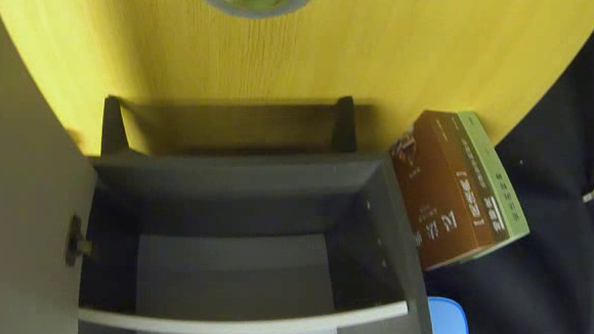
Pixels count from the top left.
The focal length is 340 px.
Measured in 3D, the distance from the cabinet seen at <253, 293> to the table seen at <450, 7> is 23.5 in.
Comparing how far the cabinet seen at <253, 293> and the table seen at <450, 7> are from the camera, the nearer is the table.
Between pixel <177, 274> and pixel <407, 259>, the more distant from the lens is pixel <177, 274>.
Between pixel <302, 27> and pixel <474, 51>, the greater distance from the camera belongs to pixel <474, 51>.
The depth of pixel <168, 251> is 23.2 in.
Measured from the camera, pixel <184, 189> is 16.2 in away.
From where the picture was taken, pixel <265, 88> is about 16.7 in away.
